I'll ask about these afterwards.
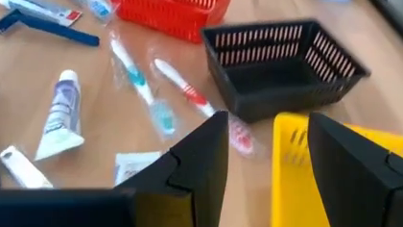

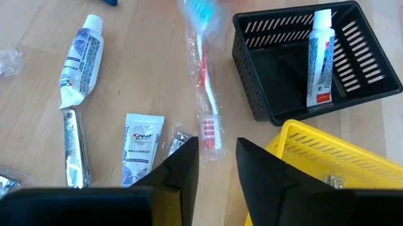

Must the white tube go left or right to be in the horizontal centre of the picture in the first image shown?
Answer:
right
